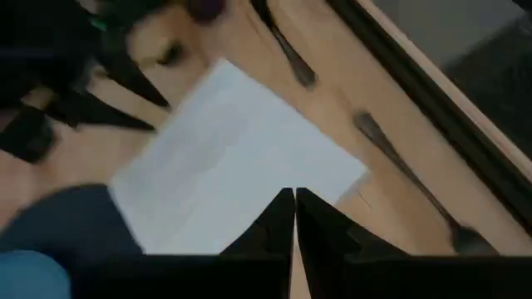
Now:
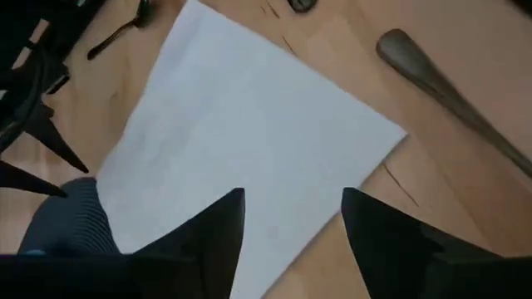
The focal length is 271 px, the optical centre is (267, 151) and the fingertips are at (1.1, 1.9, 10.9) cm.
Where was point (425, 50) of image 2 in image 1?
[380, 125]
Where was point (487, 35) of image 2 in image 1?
[411, 124]
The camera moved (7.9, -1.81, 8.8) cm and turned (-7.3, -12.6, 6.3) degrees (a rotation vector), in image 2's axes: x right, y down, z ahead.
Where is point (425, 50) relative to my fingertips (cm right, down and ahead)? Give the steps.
In image 1: (380, 125)
Lens distortion: small
With the camera's turn undone = (380, 125) rotated by (7.3, 12.6, -6.3) degrees = (456, 66)
Shift in x = 456 - 425 = 31 px
Pixels from centre = 456 - 267 = 189 px
Depth = (focal length × move right - pixels from centre × move ahead) / shift = (271 × 7.9 - 189 × 8.8) / 31 = (2140.9 - 1663.2) / 31 = 477.7 / 31 = 15.4 cm
Right of the camera = (x - centre x) × depth / focal length = (425 - 267) × 15.4 / 271 = 9.0 cm
Down from the camera = (y - centre y) × depth / focal length = (50 - 151) × 15.4 / 271 = -5.7 cm
Offset = (right, down, depth) - fingertips = (9.0, -5.7, 15.4) - (1.1, 1.9, 10.9) = (7.9, -7.6, 4.5) cm
Between the fingers? no
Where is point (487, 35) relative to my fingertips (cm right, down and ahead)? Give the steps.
In image 1: (411, 124)
Lens distortion: small
With the camera's turn undone = (411, 124) rotated by (7.3, 12.6, -6.3) degrees = (498, 58)
Shift in y = 58 - 35 = 23 px
Pixels from centre = 58 - 151 = -93 px
Depth = (focal length × move down - pixels from centre × move ahead) / shift = (271 × (-1.81) - (-93) × 8.8) / 23 = (-490.51 - (-818.4)) / 23 = 327.89 / 23 = 14.3 cm
Right of the camera ≈ 11.8 cm
Down from the camera ≈ -6.2 cm
Offset = (right, down, depth) - fingertips = (11.8, -6.2, 14.3) - (1.1, 1.9, 10.9) = (10.7, -8.1, 3.4) cm
Between the fingers? no
